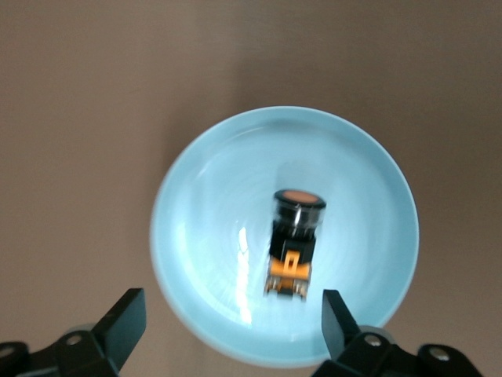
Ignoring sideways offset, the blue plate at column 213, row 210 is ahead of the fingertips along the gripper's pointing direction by 0.066 meters.
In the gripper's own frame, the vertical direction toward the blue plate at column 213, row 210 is up.
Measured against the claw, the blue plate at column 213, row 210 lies left.
